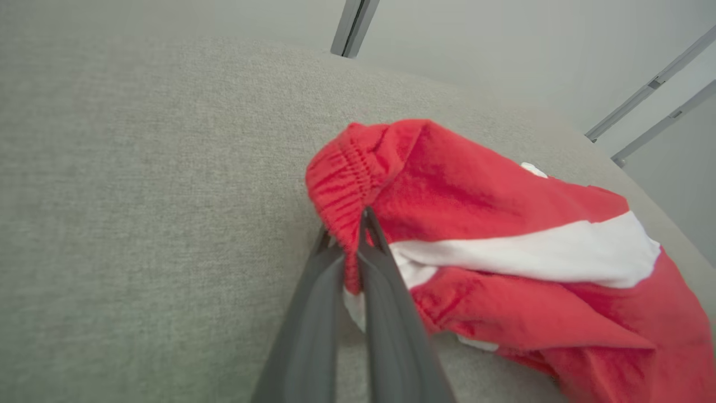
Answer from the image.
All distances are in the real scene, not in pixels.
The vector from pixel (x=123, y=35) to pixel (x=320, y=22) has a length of 42.3 cm.
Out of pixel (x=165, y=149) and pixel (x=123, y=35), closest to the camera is pixel (x=165, y=149).
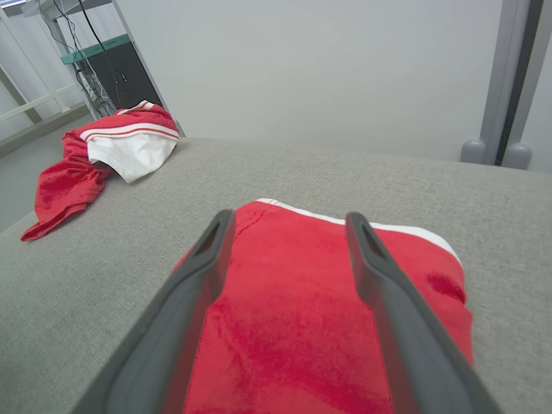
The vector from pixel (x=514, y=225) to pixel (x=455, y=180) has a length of 7.3 cm.
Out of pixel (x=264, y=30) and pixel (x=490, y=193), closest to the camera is pixel (x=490, y=193).
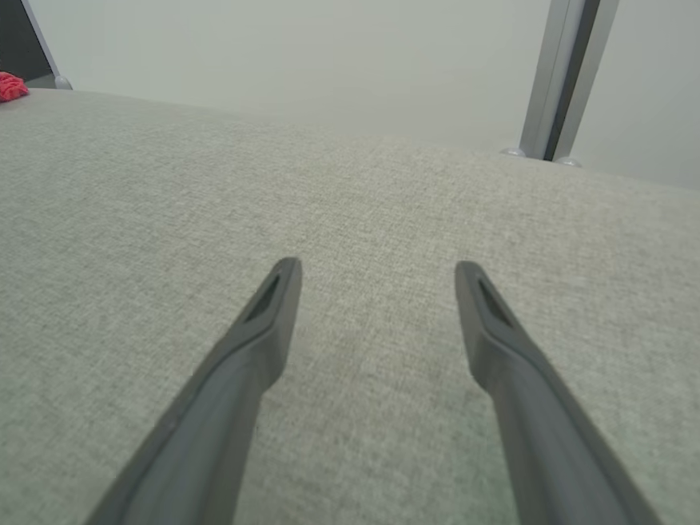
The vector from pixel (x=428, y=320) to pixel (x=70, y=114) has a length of 34.7 cm.
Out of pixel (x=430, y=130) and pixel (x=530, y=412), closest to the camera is pixel (x=530, y=412).
